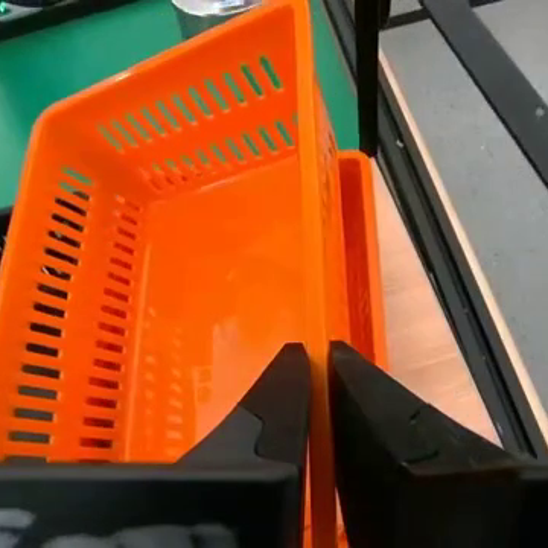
Relative to the gripper, the top orange-red basket at 172,289 is on the left.
The fingertips would come level with the top orange-red basket at 172,289 after a forward move of 8.7 cm.
